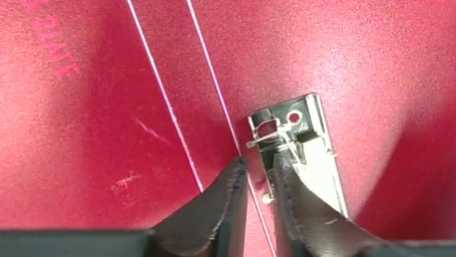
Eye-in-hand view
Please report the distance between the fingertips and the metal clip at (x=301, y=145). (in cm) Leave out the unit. 1.8
